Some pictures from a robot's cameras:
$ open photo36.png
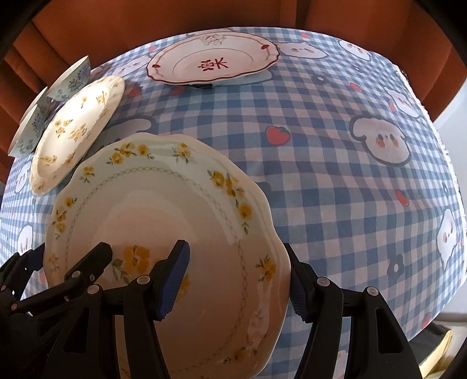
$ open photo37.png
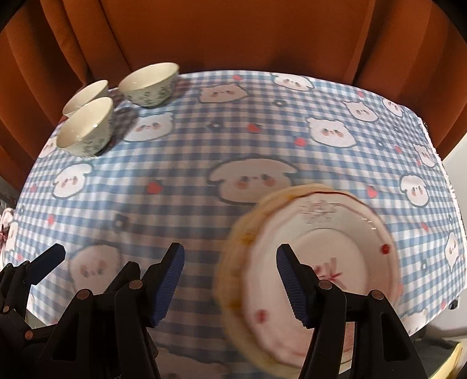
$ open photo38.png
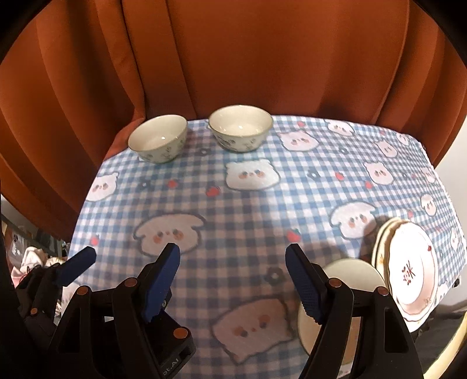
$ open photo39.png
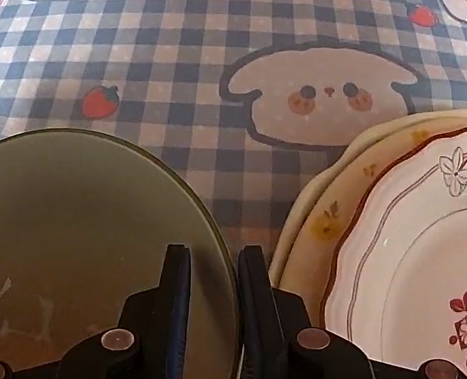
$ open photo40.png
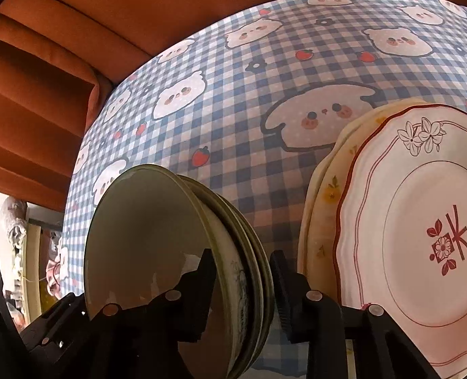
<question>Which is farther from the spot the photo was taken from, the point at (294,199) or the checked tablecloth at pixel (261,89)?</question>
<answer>the checked tablecloth at pixel (261,89)</answer>
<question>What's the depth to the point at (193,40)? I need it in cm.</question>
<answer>36 centimetres</answer>
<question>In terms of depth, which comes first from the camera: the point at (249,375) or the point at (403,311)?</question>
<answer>the point at (403,311)</answer>
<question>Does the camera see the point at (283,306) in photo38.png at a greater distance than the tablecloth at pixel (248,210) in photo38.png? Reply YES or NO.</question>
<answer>NO</answer>
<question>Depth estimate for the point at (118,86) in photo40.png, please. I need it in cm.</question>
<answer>46 centimetres</answer>
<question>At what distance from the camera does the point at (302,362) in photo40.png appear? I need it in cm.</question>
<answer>12 centimetres</answer>
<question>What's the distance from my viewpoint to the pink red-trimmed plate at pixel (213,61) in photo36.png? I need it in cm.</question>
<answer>20 centimetres</answer>
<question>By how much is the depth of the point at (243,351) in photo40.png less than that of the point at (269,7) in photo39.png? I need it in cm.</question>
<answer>19 centimetres</answer>
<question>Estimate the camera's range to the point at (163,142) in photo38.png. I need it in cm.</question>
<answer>37 centimetres</answer>
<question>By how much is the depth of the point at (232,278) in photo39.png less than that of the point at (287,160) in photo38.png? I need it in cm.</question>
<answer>25 centimetres</answer>
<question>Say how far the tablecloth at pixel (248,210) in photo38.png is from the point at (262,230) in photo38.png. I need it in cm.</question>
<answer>4 centimetres</answer>
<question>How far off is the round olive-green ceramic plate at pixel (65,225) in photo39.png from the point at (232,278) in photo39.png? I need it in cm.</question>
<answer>6 centimetres</answer>
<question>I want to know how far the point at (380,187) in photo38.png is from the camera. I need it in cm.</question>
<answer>31 centimetres</answer>
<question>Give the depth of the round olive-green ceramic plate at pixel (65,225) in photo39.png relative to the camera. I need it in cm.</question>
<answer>13 centimetres</answer>
